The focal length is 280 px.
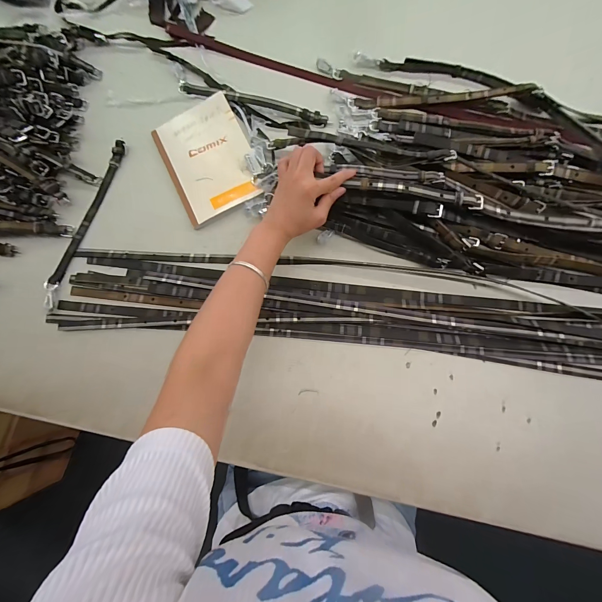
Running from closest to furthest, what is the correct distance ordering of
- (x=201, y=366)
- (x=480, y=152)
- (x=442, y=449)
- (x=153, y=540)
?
(x=153, y=540)
(x=201, y=366)
(x=442, y=449)
(x=480, y=152)

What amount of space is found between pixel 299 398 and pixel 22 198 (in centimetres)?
58.0

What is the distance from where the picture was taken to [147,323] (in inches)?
18.28

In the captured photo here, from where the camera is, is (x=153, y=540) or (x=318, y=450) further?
(x=318, y=450)

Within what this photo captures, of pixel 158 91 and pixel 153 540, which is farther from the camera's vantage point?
pixel 158 91

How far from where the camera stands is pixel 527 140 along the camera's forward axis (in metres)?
0.438

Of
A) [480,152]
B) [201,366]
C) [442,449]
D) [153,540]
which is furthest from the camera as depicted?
[480,152]

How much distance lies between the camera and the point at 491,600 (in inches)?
8.27

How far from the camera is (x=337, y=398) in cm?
42.5

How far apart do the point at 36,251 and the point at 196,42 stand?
1.591 feet

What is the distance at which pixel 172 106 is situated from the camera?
52.0cm

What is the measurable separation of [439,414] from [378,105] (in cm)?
51.5

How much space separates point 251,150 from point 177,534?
514mm

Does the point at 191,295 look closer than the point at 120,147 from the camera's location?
Yes

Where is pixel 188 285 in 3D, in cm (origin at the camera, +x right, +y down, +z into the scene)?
(-18.5, -2.5, 46.1)

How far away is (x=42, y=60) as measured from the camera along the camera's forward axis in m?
0.502

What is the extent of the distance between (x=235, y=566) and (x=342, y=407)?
0.259 metres

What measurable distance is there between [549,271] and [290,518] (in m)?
0.508

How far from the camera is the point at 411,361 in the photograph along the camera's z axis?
429 millimetres

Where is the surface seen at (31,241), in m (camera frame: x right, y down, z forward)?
(-0.468, -0.104, 0.489)

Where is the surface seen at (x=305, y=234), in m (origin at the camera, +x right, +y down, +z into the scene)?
(0.008, -0.108, 0.459)

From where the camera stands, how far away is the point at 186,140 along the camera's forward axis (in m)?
0.504

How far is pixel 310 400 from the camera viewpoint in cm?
42.8
